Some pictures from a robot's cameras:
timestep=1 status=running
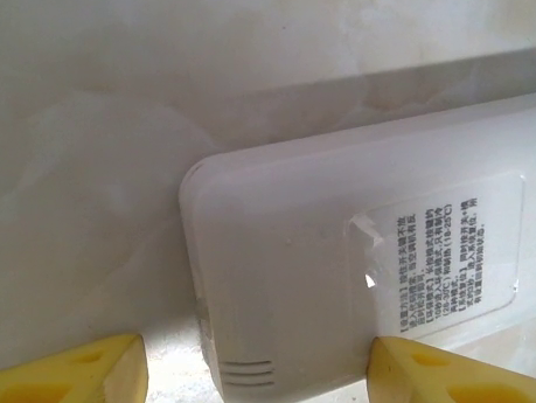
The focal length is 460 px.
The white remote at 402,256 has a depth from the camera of 89 mm.
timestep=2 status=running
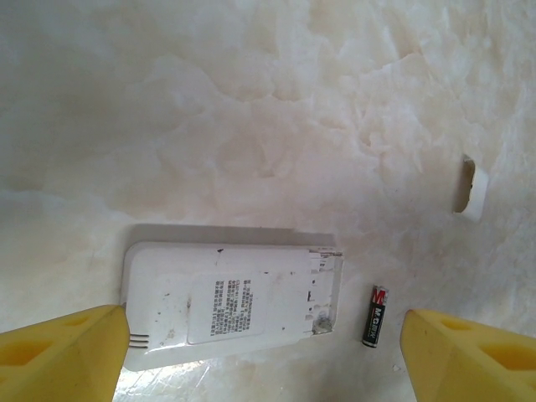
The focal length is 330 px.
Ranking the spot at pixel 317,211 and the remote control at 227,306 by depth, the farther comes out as the spot at pixel 317,211.
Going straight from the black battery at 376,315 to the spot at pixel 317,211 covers 93 mm.
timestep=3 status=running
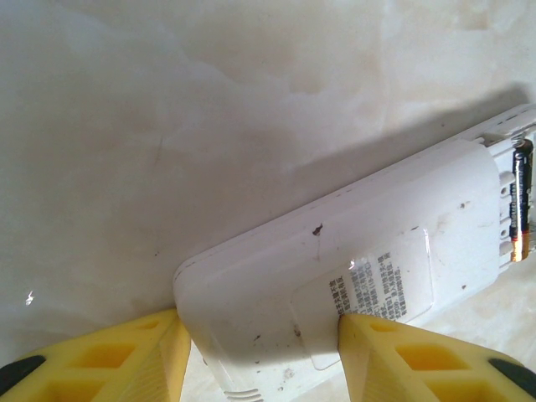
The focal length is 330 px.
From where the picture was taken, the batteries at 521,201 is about 101 mm away.
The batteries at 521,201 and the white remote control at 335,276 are 67 mm apart.
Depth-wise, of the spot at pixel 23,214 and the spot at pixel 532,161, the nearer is the spot at pixel 23,214.
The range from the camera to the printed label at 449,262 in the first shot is 94 mm.
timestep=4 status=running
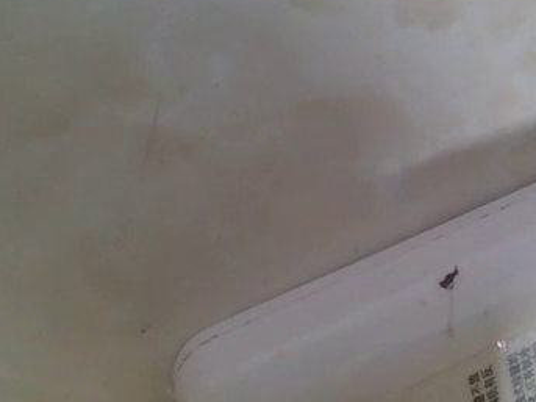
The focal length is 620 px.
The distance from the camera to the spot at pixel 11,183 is 76 mm.
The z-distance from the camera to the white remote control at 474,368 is 80 mm.
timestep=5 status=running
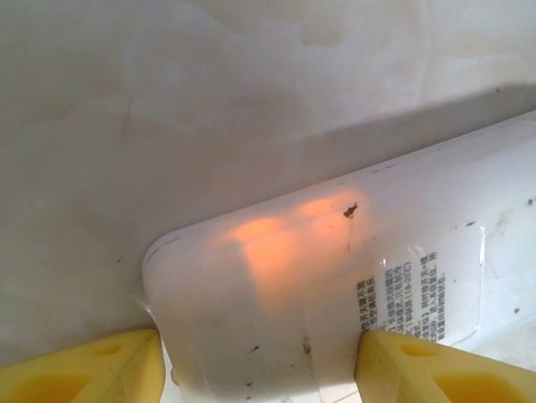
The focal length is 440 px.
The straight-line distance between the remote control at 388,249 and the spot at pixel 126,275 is 51 mm.
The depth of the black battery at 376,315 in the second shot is 234 mm.
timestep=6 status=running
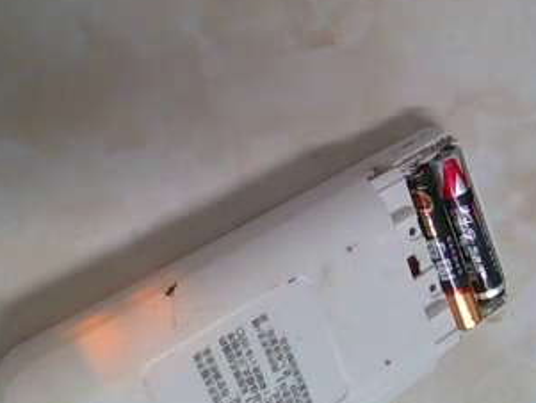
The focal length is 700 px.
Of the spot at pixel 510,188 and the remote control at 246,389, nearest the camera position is the remote control at 246,389.
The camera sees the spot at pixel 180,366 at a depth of 147 mm.
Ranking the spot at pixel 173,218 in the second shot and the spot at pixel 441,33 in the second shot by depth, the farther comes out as the spot at pixel 441,33 in the second shot.
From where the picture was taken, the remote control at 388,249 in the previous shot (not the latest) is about 85 mm away.
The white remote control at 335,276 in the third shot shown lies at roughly 83 mm from the camera.
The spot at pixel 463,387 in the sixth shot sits 205 mm from the camera.
